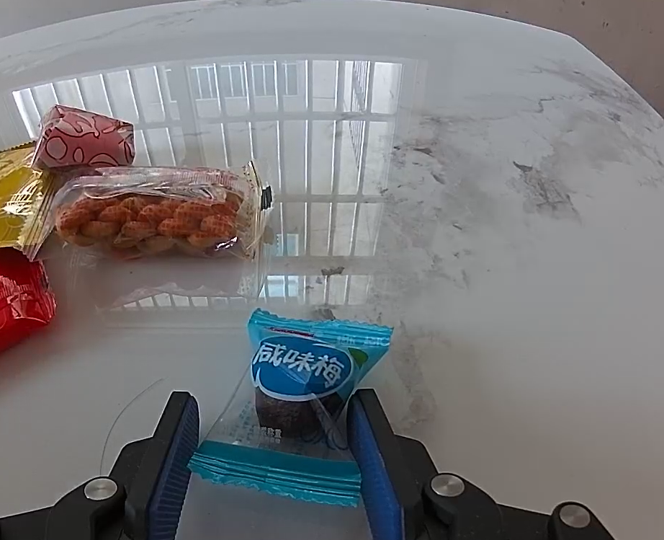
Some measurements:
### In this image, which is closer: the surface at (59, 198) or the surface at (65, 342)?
surface at (65, 342)

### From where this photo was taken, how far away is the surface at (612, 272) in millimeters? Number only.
175

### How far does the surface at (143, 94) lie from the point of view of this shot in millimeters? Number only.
266

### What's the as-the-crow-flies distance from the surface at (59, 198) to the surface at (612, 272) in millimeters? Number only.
242

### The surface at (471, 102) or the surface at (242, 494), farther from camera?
surface at (471, 102)

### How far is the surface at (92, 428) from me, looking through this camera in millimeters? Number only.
114

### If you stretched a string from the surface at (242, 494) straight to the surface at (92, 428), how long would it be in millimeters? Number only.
51

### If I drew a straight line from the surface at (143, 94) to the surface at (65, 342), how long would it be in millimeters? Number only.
200

